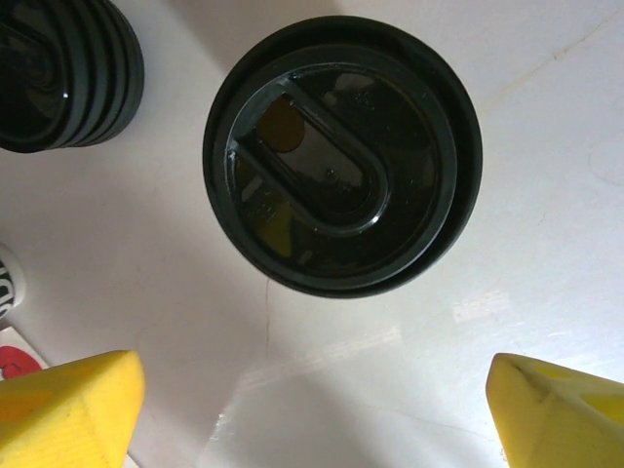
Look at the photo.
How much distance separates the camera from the spot at pixel column 370, row 138?
Answer: 10.5 cm
How much distance separates the camera from the spot at pixel column 350, row 308?
Answer: 25.5 cm
How much distance separates the camera from the spot at pixel column 284, row 19?
Answer: 21.2 cm
How much distance separates the camera from the spot at pixel column 232, row 249?
Answer: 25.8 cm
How much distance separates the camera from the spot at pixel column 182, row 140?
Answer: 24.2 cm
How much distance separates the camera from the spot at pixel column 379, row 184?
Answer: 10.8 cm
Distance, the spot at pixel column 370, row 138 to the spot at pixel column 232, row 249?
Answer: 17.1 cm
Is the camera more than 21 cm away from the spot at pixel column 350, row 278?
Answer: no
